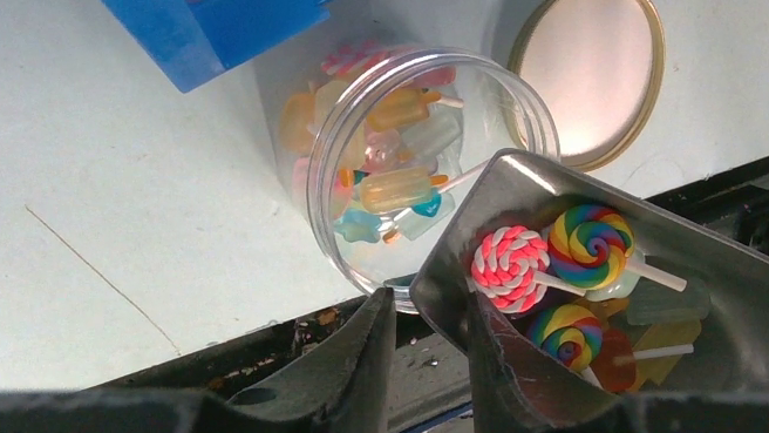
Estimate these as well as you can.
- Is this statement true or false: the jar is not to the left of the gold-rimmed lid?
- False
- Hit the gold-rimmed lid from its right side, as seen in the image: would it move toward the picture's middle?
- Yes
